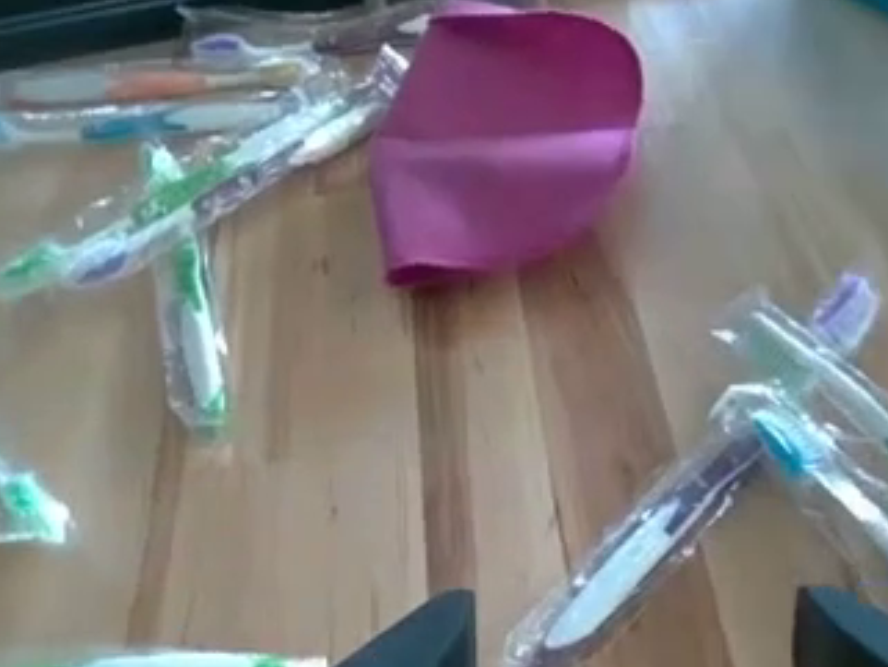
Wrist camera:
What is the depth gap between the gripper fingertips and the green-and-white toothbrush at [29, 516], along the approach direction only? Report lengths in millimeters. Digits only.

176

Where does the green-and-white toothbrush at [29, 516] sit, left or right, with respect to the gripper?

left

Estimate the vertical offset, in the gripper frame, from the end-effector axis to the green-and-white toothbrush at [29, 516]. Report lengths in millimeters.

down 65

